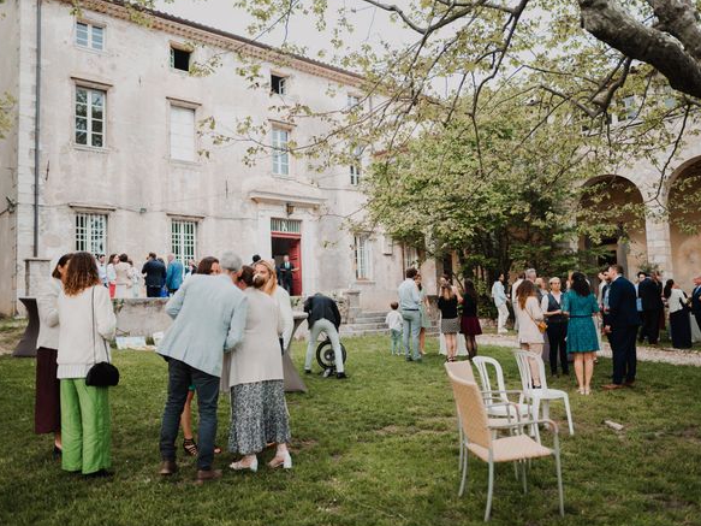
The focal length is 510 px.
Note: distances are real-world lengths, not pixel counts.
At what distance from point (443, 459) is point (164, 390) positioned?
4.83 m

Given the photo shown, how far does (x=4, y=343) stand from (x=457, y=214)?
1379cm

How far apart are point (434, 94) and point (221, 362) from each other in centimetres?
452

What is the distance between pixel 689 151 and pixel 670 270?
4.13m

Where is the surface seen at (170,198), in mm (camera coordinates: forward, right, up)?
(18525, -6519, 2346)

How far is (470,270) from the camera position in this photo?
68.3 ft

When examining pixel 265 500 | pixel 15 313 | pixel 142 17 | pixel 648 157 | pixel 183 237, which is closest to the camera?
pixel 265 500

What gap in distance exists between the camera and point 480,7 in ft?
18.3

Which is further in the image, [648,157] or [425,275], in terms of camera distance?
[425,275]

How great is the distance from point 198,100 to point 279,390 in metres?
17.1

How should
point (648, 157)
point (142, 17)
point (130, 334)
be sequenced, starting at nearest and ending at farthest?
1. point (142, 17)
2. point (648, 157)
3. point (130, 334)

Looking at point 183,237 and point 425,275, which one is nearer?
point 183,237

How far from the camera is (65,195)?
16337mm

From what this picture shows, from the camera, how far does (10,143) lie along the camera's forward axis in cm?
1673

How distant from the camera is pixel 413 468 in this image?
15.3ft

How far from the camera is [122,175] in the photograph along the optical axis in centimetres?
1750

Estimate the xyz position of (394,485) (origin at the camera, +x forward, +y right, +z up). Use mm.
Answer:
(4272, 376, -1880)

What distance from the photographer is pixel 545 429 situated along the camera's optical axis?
6108 mm

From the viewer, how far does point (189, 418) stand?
529 centimetres

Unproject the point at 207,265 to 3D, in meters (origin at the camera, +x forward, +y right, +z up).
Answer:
(4.98, -1.39, -0.02)

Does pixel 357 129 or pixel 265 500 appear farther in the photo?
pixel 357 129

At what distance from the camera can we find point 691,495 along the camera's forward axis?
4026 millimetres

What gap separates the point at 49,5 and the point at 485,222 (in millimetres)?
16205
